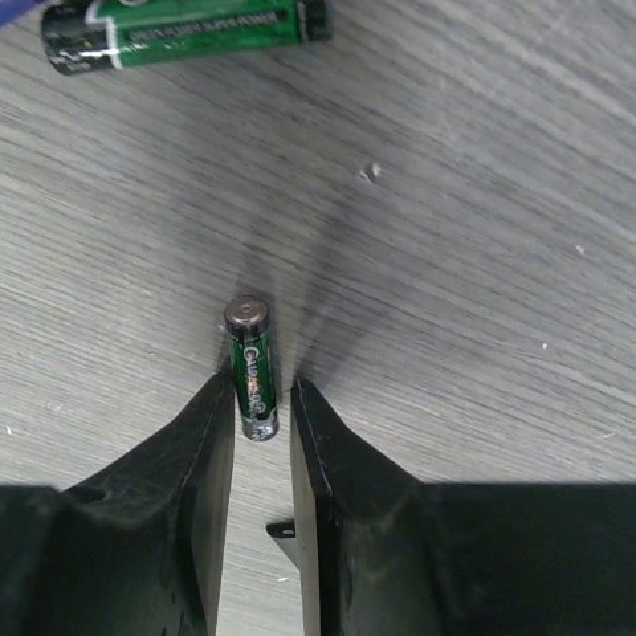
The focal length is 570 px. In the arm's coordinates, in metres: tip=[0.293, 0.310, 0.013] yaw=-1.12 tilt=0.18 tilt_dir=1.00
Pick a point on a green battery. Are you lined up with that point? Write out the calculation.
Green battery: pixel (247, 310)
Going straight down, the gripper lands at: (260, 384)
Gap right in the picture ≈ -0.002 m
Gap up in the picture ≈ 0.029 m
Picture right, in the arm's axes = (cos(yaw), sin(yaw)) = (cos(-1.12), sin(-1.12)) = (0.436, -0.900)
Picture up, in the arm's axes = (-sin(yaw), cos(yaw)) = (0.900, 0.436)
Move = gap right × picture right + gap up × picture up = -0.002 × (0.436, -0.900) + 0.029 × (0.900, 0.436) = (0.025, 0.014) m
New position = tip + move = (0.293, 0.310) + (0.025, 0.014) = (0.318, 0.324) m
Length of the move = √(0.025² + 0.014²) = 0.029 m
Lined up (within 0.02 m)? 0.029 ≥ 0.02, so no
